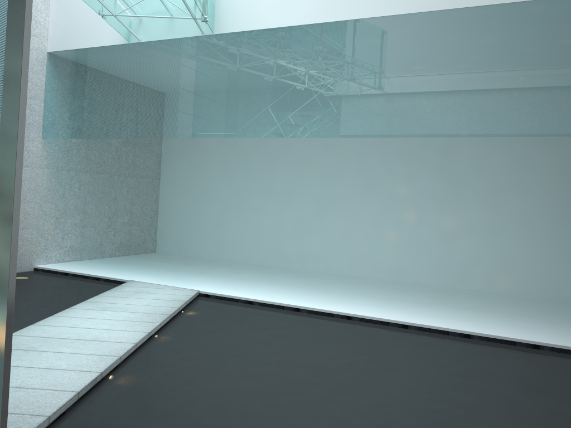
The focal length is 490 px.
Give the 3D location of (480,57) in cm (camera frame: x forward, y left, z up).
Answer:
(402, -159, 114)

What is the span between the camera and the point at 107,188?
714cm

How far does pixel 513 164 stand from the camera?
236 inches

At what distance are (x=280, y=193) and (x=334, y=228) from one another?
0.98 metres

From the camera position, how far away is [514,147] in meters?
5.98

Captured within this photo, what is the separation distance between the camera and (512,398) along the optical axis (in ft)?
9.02

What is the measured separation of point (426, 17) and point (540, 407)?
3089 mm

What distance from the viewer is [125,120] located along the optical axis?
5.56 m

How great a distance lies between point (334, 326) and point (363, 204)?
9.34ft

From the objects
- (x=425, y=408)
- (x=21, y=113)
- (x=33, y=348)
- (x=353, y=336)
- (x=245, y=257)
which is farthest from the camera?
(x=245, y=257)

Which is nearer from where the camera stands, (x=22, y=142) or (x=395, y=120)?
(x=22, y=142)

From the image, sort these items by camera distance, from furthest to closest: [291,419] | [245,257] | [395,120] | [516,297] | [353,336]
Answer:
[245,257] → [516,297] → [395,120] → [353,336] → [291,419]

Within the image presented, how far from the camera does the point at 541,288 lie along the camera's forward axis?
5.82 metres

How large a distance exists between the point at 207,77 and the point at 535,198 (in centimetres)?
405

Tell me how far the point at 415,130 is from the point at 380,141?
246 centimetres

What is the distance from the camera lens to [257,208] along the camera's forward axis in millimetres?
7416

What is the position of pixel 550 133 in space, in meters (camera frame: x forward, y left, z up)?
(3.79, -2.03, 0.49)

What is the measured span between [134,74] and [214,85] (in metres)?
1.08

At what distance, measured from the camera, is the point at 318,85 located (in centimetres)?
460

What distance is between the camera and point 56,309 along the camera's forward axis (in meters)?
4.19

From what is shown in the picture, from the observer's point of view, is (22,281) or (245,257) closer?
(22,281)

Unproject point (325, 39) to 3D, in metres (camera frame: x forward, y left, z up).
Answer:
(4.59, -0.38, 1.46)

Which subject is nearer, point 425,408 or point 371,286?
point 425,408
